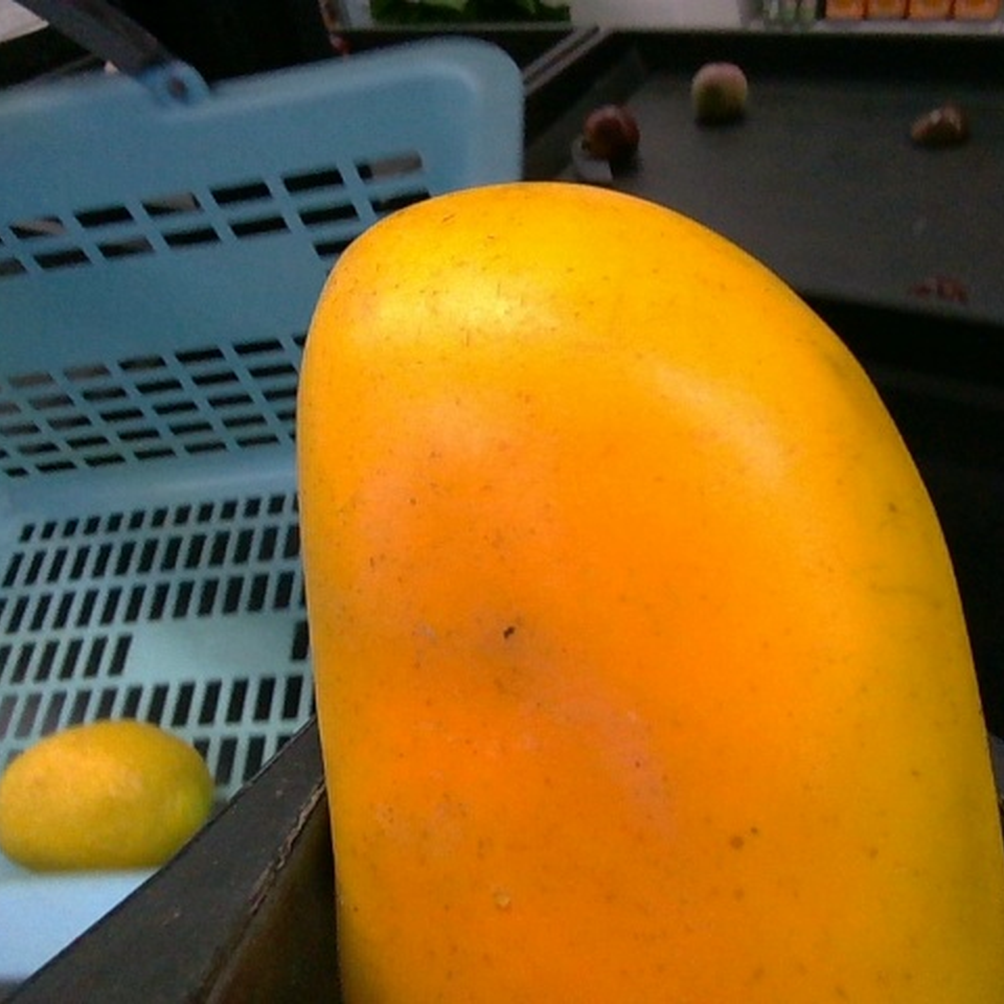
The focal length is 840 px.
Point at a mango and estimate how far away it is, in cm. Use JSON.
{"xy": [641, 588], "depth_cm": 6.2}
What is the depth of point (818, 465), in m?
0.065
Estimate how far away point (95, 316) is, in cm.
36.9
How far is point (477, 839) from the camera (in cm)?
6.1
